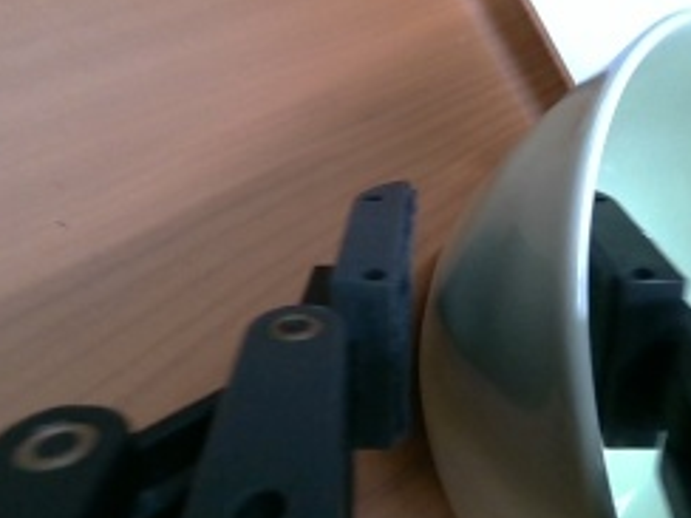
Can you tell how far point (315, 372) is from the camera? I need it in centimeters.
Roughly 6.6 cm
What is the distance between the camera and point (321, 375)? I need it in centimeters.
Roughly 6.6 cm
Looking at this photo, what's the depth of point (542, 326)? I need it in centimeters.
Roughly 7.2 cm
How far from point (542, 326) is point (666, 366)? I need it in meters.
Roughly 0.020 m
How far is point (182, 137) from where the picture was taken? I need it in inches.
Roughly 4.6 in
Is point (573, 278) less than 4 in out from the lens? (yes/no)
Yes
